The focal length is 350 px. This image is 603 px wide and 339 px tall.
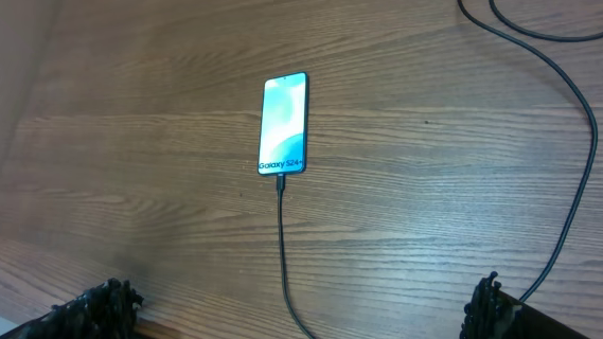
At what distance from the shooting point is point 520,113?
0.393 metres

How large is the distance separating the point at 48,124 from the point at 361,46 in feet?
2.447

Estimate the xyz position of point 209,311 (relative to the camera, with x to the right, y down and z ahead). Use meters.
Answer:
(-0.132, 0.204, 0.490)

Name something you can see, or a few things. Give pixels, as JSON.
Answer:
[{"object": "black cable", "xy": [282, 249]}]

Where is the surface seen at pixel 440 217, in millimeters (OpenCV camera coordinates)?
(162, 56, 398)

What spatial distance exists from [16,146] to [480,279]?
3.337 ft

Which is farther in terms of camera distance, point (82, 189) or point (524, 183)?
point (82, 189)

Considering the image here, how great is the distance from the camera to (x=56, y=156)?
2.471 feet

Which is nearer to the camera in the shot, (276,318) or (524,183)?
(524,183)

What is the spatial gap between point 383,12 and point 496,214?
326mm

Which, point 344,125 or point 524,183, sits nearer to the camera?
point 524,183

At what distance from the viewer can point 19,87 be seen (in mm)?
885

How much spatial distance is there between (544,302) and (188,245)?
1.525 ft

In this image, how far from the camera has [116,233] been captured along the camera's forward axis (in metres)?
0.610

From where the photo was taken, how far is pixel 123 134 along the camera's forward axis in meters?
0.676

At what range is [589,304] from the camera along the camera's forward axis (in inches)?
12.66

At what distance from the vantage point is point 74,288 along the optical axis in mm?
619

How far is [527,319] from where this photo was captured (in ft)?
0.233
